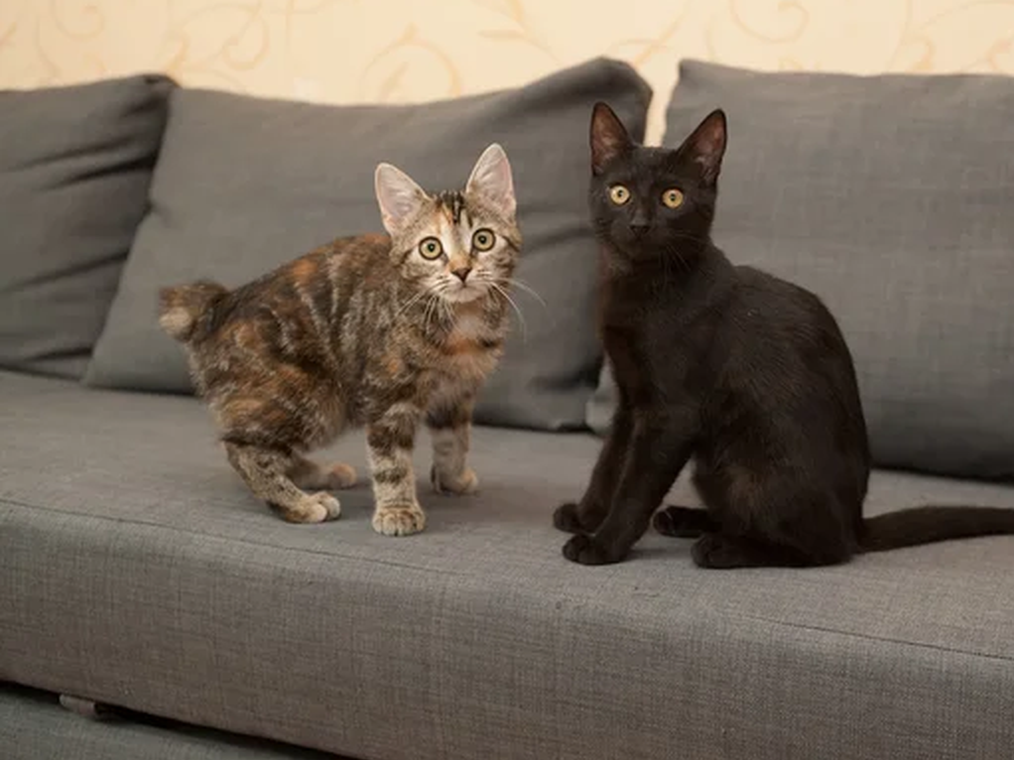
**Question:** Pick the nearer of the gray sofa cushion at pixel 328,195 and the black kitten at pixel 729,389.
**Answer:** the black kitten

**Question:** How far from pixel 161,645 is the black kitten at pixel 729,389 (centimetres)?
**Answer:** 41 cm

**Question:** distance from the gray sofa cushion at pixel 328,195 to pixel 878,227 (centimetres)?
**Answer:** 50 cm

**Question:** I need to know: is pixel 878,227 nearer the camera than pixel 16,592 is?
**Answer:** nope

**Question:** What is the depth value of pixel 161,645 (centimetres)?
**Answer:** 120 cm

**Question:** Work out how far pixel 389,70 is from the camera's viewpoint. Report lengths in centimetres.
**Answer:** 187 cm

